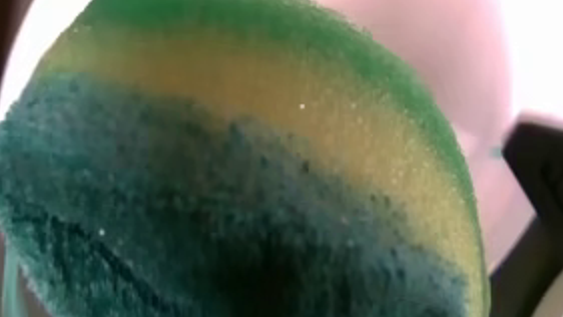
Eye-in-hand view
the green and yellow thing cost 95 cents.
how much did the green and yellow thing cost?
95 cents
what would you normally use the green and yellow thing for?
it's normally used for scrubbing and washing things like dishes.
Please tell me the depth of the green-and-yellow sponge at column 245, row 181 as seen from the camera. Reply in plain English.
Seen from the camera, the green-and-yellow sponge at column 245, row 181 lies at a depth of 68 mm.
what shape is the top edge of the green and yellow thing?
its top edge is a smooth, rounded curve.
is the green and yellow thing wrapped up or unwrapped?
unwrapped
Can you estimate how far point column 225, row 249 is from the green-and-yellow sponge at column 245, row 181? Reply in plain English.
Going straight from the green-and-yellow sponge at column 245, row 181 to point column 225, row 249 covers 8 mm.
